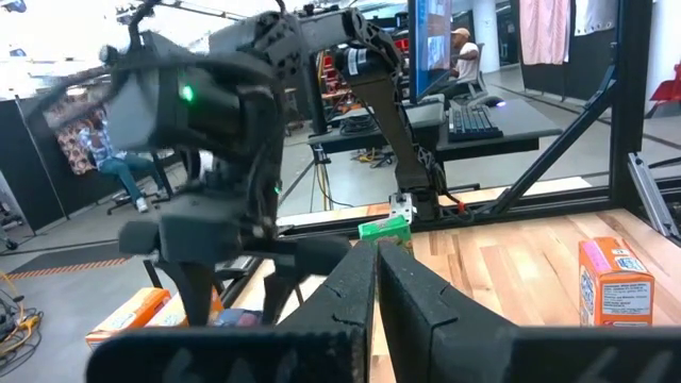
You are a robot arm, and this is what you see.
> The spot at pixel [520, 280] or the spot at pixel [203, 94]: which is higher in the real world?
spot at pixel [203, 94]
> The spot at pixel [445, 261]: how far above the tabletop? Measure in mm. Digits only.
0
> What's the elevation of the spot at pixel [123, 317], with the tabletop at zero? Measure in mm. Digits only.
183
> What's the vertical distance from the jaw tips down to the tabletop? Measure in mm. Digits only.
319
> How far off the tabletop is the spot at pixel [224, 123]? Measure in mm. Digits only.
349
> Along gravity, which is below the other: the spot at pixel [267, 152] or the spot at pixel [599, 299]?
spot at pixel [599, 299]
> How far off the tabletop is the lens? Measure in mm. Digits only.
381
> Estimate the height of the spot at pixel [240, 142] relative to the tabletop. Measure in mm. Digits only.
331
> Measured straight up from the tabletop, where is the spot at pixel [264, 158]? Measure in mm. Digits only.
314
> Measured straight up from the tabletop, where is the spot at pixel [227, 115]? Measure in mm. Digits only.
354
